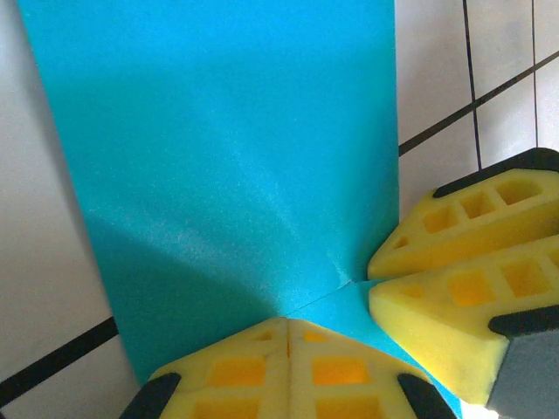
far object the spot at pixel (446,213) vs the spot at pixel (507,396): The spot at pixel (446,213).
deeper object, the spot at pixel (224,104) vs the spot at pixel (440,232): The spot at pixel (440,232).
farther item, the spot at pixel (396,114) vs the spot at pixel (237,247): The spot at pixel (396,114).
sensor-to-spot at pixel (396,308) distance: 4 inches.
